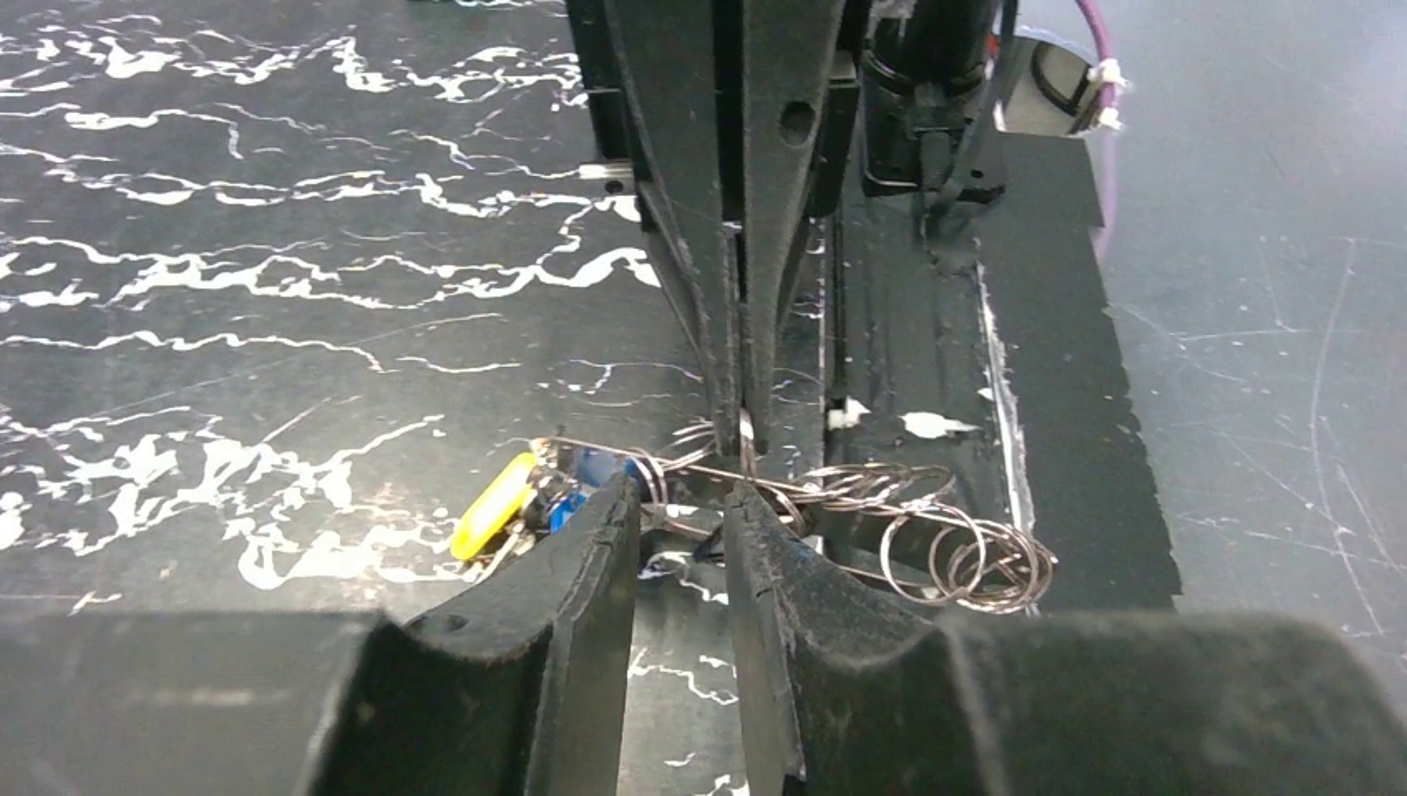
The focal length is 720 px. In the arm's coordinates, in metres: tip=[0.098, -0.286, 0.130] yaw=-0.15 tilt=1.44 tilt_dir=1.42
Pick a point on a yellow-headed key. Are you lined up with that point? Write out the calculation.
Yellow-headed key: pixel (505, 496)
Spot straight below the gripper: (685, 636)
Error right in the picture ≈ -0.066 m
Error up in the picture ≈ 0.046 m
Picture right, in the arm's axes = (cos(yaw), sin(yaw)) = (cos(-0.15), sin(-0.15)) = (0.989, -0.149)
Picture up, in the arm's axes = (-sin(yaw), cos(yaw)) = (0.149, 0.989)
Move = error right · picture right + error up · picture up = -0.066 · (0.989, -0.149) + 0.046 · (0.149, 0.989) = (-0.058, 0.055) m
Target = tip + move = (0.098, -0.286) + (-0.058, 0.055) = (0.040, -0.231) m
Distance to move = √((-0.058)² + 0.055²) = 0.080 m
Lined up (within 0.02 m)? 0.080 ≥ 0.02, so no
